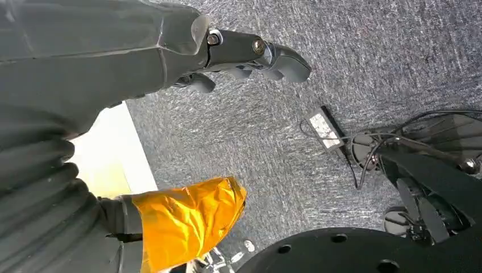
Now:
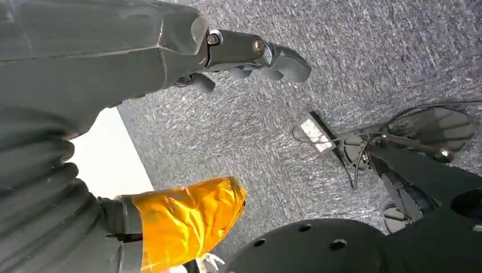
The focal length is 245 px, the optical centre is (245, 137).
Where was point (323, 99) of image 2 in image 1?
[336, 94]
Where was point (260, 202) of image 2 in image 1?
[258, 193]
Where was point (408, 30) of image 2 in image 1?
[437, 29]
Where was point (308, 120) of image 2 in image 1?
[318, 114]
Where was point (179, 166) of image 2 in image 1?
[179, 148]
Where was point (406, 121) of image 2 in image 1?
[421, 125]
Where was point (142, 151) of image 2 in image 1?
[142, 129]
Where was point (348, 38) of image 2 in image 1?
[371, 32]
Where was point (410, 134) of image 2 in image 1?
[425, 139]
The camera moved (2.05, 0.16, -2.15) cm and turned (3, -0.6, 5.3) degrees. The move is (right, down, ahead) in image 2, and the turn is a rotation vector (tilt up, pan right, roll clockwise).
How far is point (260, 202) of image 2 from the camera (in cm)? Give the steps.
In image 1: (258, 193)
Lens distortion: small
Without the rotation = (258, 193) rotated by (-3, 0.6, -5.3) degrees = (267, 205)
Disparity in x = 267 − 260 = 7 px, too small to triangulate
Estimated depth ≈ 84.3 cm
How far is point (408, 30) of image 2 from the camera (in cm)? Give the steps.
In image 1: (437, 29)
Lens distortion: small
Without the rotation = (437, 29) rotated by (-3, 0.6, -5.3) degrees = (427, 26)
Disparity in x = 427 − 408 = 19 px
Pixels from centre = 427 − 245 = 182 px
Depth = (focal length × move right − pixels from centre × move ahead) / disparity = (245 × 2.05 − 182 × (-2.15)) / 19 = (502.25 − (-391.3)) / 19 = 893.55 / 19 = 47.0 cm
